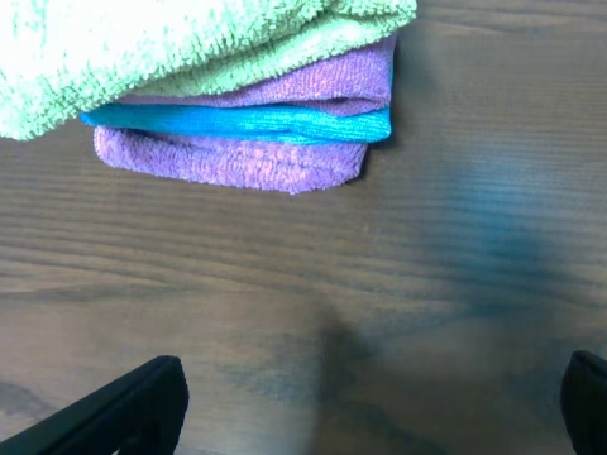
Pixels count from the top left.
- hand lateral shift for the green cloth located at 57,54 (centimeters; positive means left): 10.4
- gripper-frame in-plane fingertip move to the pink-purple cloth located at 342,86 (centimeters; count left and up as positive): 0.9, 5.0
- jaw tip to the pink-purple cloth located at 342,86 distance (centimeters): 11.8
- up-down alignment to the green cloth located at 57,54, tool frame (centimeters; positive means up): 6.4
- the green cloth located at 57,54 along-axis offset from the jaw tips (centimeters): 7.8
